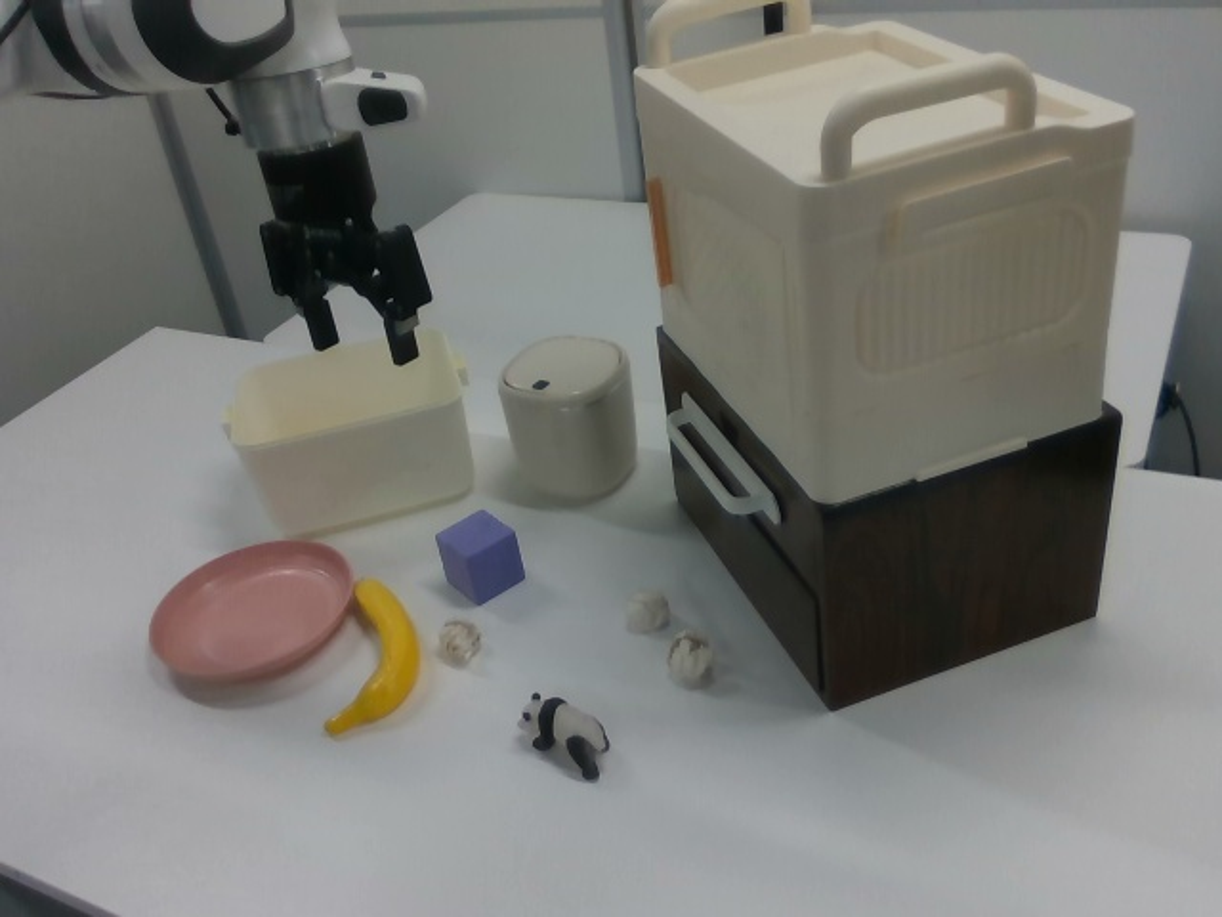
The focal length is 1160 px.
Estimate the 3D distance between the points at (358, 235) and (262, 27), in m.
0.161
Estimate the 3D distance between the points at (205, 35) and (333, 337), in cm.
29.0
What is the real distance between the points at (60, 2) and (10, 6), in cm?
4.1
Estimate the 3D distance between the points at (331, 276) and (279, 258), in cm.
5.7
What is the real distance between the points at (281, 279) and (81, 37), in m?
0.245
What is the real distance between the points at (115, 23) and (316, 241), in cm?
21.6
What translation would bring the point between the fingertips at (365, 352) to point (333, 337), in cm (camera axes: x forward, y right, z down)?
2.6, -3.2, -1.5
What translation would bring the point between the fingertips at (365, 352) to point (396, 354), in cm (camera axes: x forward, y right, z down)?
-4.0, 3.1, 0.5
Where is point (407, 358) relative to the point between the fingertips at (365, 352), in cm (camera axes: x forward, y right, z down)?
-3.8, 4.0, 0.8
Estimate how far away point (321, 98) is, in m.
0.782
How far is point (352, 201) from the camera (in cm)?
82.3
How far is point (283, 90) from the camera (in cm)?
77.1
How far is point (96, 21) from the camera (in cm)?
68.4
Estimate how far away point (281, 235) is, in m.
0.891
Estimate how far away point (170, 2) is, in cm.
66.9
